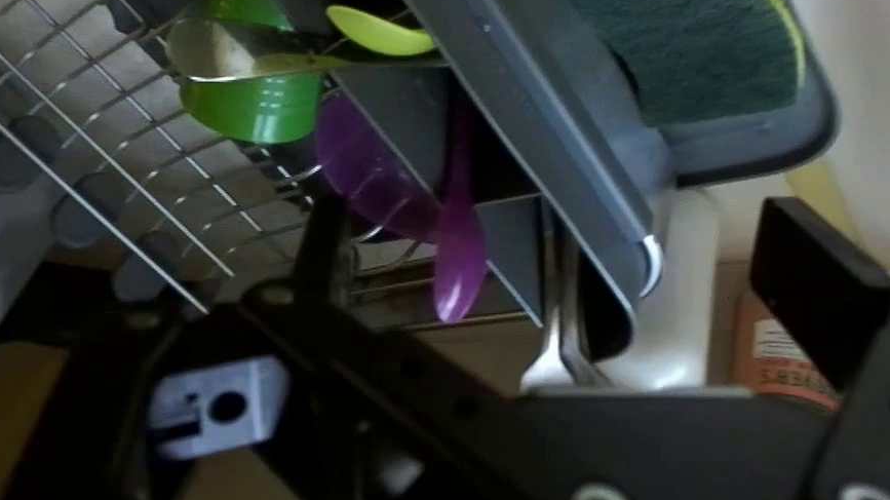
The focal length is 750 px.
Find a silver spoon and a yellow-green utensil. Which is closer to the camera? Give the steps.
Silver spoon: pixel (220, 51), depth ≈ 29.5 cm
Yellow-green utensil: pixel (388, 39), depth ≈ 26.6 cm
Compare the depths: 26.6 < 29.5
Answer: yellow-green utensil
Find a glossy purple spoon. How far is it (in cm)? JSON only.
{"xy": [462, 244], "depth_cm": 31.5}
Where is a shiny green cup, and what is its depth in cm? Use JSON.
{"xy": [261, 111], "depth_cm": 37.5}
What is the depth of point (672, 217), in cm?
45.0
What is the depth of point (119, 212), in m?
0.541
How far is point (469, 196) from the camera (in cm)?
33.0
